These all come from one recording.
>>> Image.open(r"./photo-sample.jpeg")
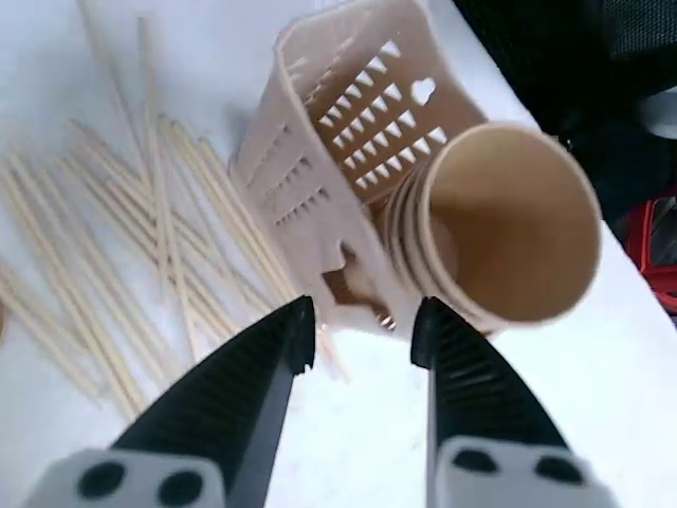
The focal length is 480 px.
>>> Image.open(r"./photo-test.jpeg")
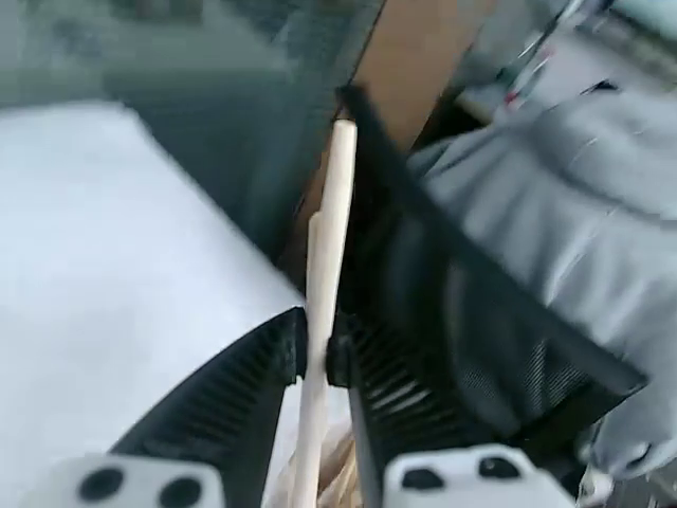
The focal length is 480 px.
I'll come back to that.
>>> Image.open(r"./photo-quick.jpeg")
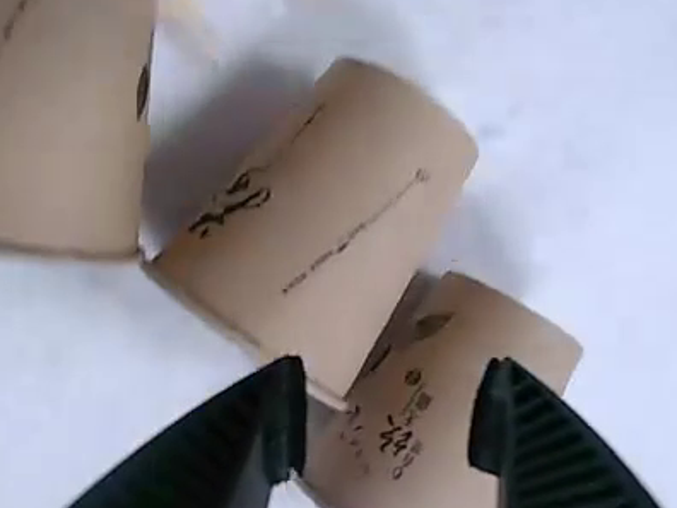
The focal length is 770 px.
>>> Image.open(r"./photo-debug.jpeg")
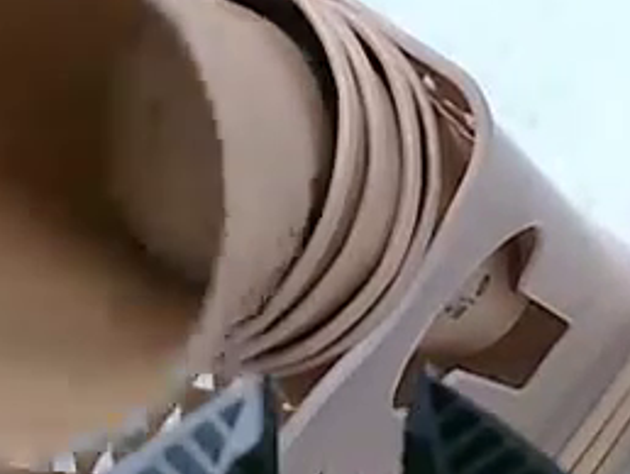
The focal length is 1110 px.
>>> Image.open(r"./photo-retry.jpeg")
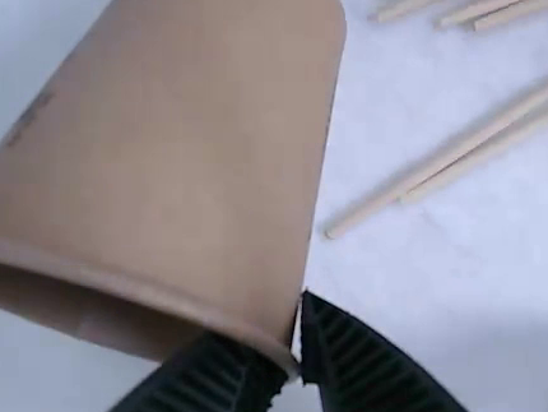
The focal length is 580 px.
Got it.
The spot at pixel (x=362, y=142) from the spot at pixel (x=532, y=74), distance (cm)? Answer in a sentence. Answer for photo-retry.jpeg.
The straight-line distance between the spot at pixel (x=362, y=142) and the spot at pixel (x=532, y=74) is 6.1 cm.
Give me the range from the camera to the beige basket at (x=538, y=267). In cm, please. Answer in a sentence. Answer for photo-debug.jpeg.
Measured from the camera, the beige basket at (x=538, y=267) is 24.4 cm away.
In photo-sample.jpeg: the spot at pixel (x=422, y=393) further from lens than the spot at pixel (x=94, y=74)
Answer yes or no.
Yes.
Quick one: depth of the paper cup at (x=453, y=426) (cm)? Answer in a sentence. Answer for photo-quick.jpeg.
From where the picture was taken, the paper cup at (x=453, y=426) is about 23.0 cm away.
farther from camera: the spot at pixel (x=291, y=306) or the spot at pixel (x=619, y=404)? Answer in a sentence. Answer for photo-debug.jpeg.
Given the spot at pixel (x=291, y=306) and the spot at pixel (x=619, y=404), the farther one from the lens is the spot at pixel (x=619, y=404).
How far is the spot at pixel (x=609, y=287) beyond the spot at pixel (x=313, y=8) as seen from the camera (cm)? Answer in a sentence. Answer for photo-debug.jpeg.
The additional distance from the camera to the spot at pixel (x=609, y=287), beyond the spot at pixel (x=313, y=8), is 10.3 cm.
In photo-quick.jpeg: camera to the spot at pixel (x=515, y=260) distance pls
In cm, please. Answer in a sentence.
Measured from the camera, the spot at pixel (x=515, y=260) is 29.5 cm away.
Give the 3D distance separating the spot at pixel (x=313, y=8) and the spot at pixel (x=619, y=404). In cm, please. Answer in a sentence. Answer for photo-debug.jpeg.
The actual distance between the spot at pixel (x=313, y=8) and the spot at pixel (x=619, y=404) is close to 18.2 cm.
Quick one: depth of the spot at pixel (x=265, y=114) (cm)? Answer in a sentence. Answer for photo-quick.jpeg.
The depth of the spot at pixel (x=265, y=114) is 25.7 cm.
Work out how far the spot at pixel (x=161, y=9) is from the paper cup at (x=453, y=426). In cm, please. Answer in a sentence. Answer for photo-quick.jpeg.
Taking depth into account, the spot at pixel (x=161, y=9) and the paper cup at (x=453, y=426) are 15.5 cm apart.
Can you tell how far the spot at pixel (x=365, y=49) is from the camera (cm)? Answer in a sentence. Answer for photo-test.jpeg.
The spot at pixel (x=365, y=49) is at a depth of 95.9 cm.
